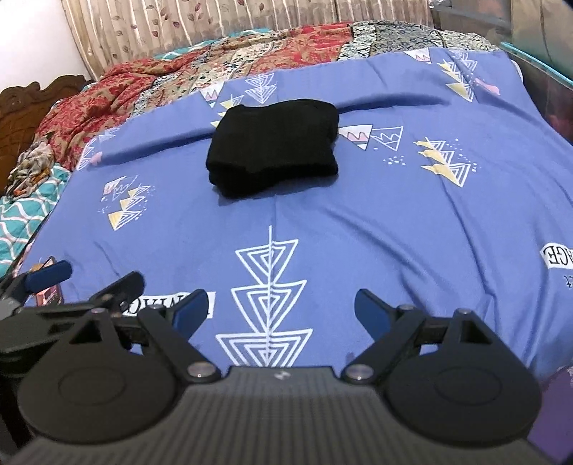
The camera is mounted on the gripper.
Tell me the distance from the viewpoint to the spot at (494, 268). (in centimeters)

About 21.9 centimetres.

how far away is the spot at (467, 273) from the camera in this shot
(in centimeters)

About 23.1 centimetres.

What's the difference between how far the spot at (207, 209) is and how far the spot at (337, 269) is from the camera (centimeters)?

About 13.9 centimetres.

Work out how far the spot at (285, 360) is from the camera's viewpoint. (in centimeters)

About 22.9 centimetres.

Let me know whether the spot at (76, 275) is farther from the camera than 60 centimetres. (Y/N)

N.

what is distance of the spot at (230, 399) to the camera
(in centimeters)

About 4.7 centimetres.

